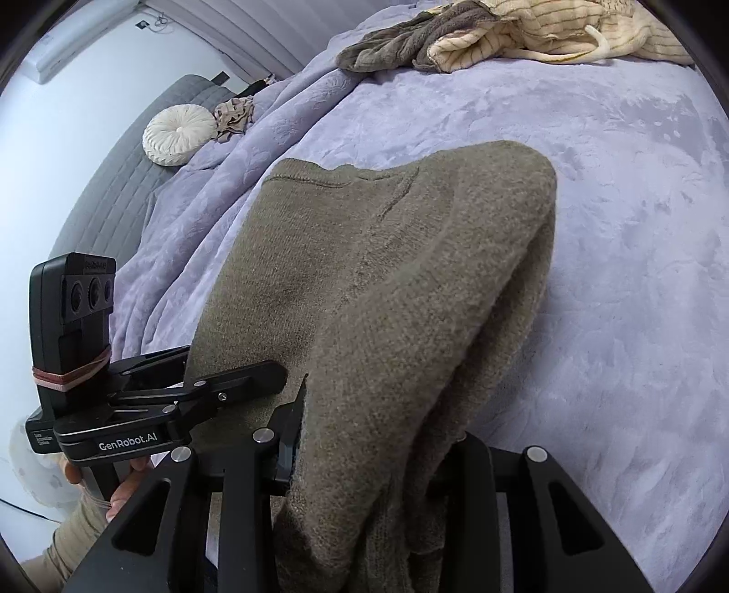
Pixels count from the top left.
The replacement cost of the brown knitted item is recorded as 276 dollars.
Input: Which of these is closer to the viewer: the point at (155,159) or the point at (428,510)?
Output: The point at (428,510).
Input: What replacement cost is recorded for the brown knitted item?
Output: The recorded replacement cost of the brown knitted item is 276 dollars.
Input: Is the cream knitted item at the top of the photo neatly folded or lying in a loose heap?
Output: The cream knitted item is lying in a loose heap.
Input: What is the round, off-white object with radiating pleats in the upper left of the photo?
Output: The round, off-white object with radiating pleats is a cushion.
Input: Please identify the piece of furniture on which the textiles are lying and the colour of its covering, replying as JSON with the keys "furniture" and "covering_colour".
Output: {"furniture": "bed", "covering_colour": "lilac"}
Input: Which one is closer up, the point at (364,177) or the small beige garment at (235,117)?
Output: The point at (364,177).
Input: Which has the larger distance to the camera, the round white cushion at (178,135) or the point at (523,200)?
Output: The round white cushion at (178,135).
